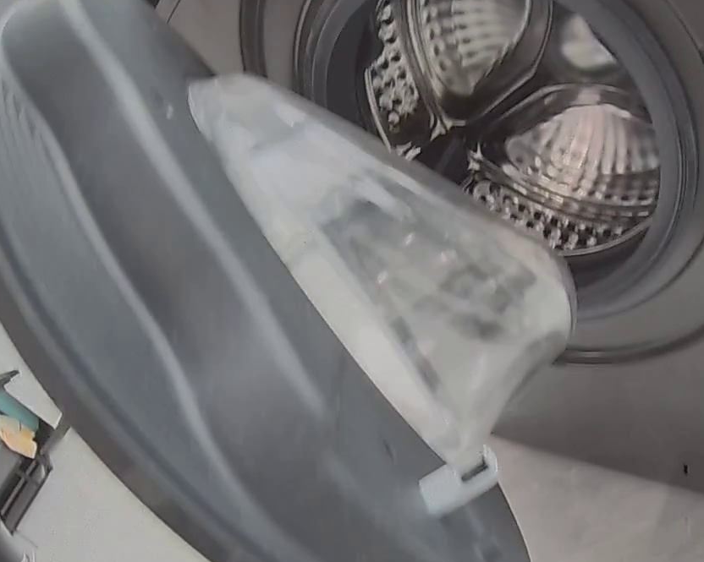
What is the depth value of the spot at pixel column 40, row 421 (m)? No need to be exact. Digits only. 2.25
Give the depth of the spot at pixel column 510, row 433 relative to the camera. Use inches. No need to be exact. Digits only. 24
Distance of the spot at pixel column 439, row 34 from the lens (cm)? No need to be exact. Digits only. 61
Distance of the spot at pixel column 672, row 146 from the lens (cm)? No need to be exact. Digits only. 23
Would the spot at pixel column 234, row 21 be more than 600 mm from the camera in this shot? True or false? False
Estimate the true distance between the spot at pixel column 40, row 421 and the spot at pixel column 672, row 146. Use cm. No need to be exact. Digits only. 298
